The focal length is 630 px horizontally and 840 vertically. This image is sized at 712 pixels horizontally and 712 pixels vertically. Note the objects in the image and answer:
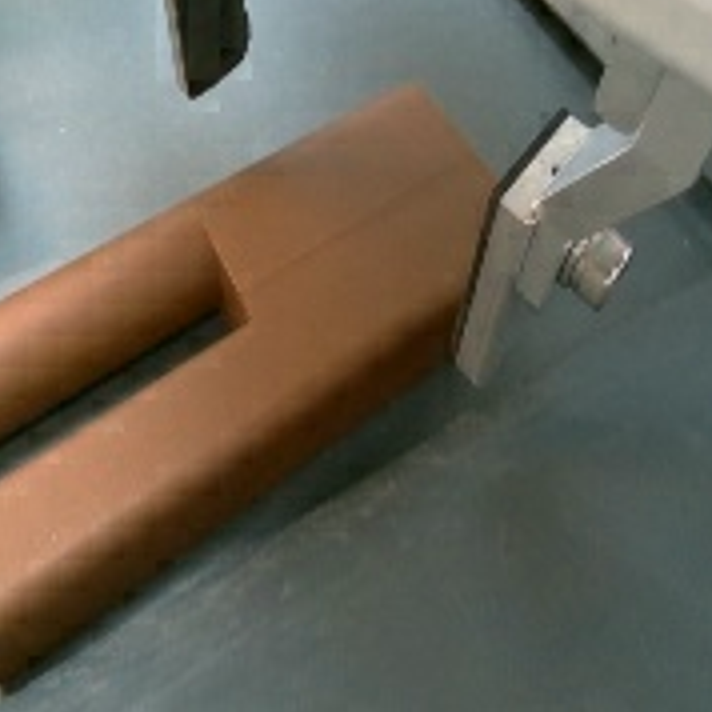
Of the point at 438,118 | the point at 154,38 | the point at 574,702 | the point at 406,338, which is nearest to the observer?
the point at 574,702

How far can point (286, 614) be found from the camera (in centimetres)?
11.8

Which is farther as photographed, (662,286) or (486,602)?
(662,286)

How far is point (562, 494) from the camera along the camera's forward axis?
12.2 cm

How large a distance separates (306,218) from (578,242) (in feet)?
0.244

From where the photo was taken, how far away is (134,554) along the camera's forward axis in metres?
0.131

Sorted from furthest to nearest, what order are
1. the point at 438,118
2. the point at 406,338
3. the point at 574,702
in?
the point at 438,118 → the point at 406,338 → the point at 574,702

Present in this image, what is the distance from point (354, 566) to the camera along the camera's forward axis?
124 millimetres

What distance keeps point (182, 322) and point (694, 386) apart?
12.1 centimetres

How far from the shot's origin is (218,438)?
0.443ft

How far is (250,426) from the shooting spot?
13.7 cm

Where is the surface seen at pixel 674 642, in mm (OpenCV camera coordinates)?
(44, 29, 91)

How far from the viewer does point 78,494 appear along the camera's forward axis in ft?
0.414

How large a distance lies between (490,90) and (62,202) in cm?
15.2

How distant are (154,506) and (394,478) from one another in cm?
5.3

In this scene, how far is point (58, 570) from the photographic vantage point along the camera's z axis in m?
0.121

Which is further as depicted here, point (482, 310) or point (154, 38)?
point (154, 38)

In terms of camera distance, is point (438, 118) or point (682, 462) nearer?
point (682, 462)

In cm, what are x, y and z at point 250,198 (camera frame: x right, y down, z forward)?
(-2.9, -3.2, 16.4)

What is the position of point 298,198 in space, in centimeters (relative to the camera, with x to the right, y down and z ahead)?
(-1.6, -3.2, 16.6)

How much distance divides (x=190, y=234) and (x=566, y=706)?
0.116 metres

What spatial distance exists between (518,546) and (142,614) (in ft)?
0.277

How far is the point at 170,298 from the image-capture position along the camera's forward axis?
0.156 meters
